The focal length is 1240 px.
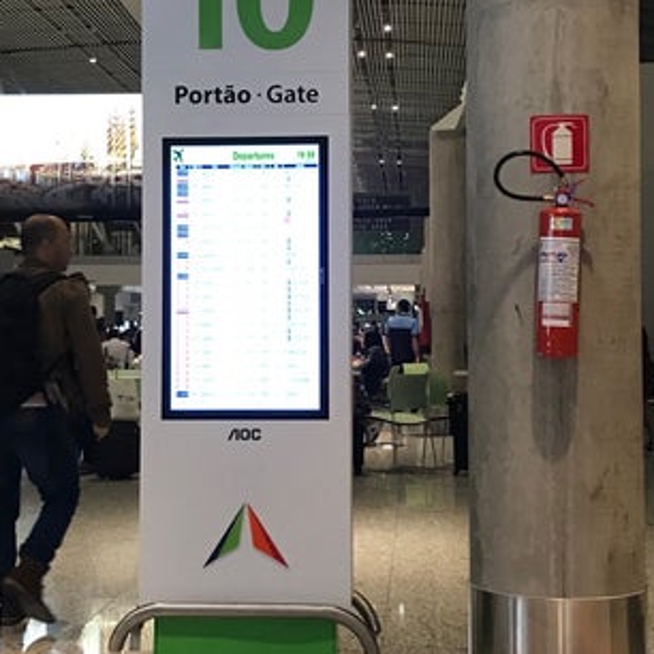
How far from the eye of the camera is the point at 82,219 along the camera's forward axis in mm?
16845

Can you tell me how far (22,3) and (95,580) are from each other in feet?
40.6

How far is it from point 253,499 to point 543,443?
38.0 inches

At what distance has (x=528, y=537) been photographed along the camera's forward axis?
406 cm

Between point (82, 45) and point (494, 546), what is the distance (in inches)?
629

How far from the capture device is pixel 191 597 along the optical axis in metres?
4.11

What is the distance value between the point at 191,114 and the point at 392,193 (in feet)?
116

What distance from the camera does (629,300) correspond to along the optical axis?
4.12 m

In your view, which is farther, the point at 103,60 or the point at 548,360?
the point at 103,60

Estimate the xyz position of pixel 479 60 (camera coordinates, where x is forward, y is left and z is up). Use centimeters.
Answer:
(417, -52, 90)

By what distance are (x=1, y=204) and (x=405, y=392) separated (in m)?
7.18

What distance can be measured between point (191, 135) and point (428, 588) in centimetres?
246

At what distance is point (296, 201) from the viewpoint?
4.07 m

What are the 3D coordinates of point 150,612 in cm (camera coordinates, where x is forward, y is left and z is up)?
(402, 57, -92)

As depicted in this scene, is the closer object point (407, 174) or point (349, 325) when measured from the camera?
point (349, 325)

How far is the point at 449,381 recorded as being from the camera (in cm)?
1246

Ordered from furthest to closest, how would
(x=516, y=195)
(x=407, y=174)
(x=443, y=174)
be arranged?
(x=407, y=174) → (x=443, y=174) → (x=516, y=195)

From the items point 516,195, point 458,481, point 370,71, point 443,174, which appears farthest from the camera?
point 370,71

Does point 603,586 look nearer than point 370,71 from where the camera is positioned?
Yes

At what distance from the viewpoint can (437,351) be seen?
646 inches

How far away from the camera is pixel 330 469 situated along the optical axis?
4063mm

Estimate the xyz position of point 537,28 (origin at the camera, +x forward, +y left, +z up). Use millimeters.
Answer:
(4035, -690, 979)

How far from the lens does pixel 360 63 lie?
19951mm
